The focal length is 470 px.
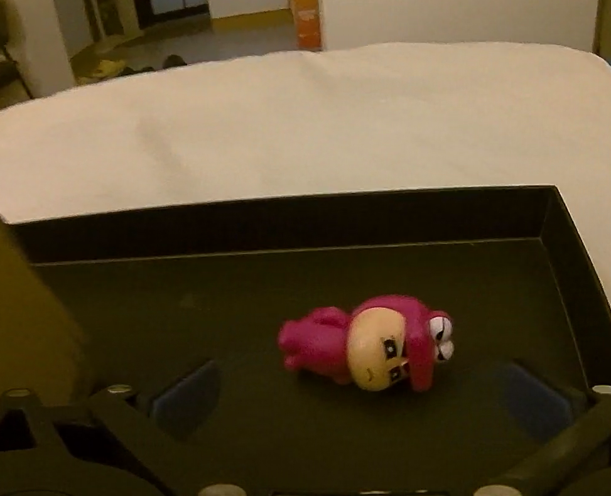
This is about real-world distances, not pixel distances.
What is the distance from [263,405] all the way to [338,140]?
0.215m

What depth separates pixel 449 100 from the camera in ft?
1.196

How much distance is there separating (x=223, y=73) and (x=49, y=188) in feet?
0.791

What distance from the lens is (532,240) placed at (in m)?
0.213

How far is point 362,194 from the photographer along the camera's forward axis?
21.4cm

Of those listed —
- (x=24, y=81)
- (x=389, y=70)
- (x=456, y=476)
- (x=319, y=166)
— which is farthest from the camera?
(x=24, y=81)

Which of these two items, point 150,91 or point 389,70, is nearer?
point 389,70

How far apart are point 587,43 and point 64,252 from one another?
1.530 m

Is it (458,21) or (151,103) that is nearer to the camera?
(151,103)

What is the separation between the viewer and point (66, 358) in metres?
0.159

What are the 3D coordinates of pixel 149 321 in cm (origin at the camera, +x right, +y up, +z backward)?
(-7.6, -3.5, -21.5)

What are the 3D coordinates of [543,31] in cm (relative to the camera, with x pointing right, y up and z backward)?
(71.2, 67.3, -118.9)

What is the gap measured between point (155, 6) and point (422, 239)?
3.168m

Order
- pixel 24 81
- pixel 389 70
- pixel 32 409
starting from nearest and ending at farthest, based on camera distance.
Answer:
pixel 32 409 → pixel 389 70 → pixel 24 81

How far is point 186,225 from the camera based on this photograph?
0.233 m

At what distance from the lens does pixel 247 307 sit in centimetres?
21.3

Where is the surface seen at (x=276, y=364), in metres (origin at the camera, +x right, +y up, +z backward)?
(-0.012, -0.047, -0.187)

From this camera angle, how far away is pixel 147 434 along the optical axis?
7.1cm

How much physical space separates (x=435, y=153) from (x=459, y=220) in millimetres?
102

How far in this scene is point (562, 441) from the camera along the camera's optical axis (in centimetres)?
6.3

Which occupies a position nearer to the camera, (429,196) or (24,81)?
(429,196)

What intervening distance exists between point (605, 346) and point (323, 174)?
20.3 centimetres

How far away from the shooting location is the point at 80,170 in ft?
1.205
